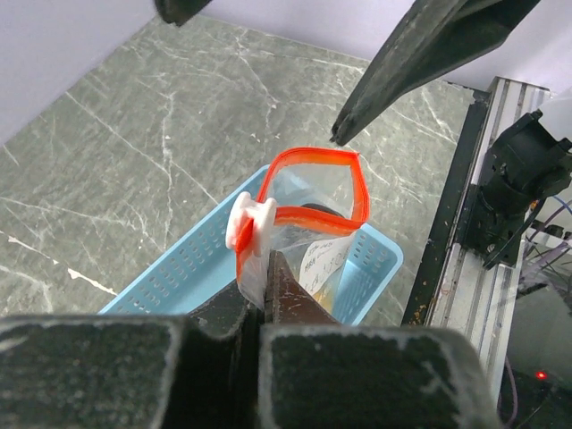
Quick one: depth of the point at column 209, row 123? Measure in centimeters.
approx. 61 centimeters
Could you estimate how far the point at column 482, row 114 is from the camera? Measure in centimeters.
approx. 62 centimeters
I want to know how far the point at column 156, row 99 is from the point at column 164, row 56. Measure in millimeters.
approx. 130 millimeters
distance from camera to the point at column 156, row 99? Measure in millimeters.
approx. 648 millimeters
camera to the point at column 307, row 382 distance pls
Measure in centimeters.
approx. 3 centimeters
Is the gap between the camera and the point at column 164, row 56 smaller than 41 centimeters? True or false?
false
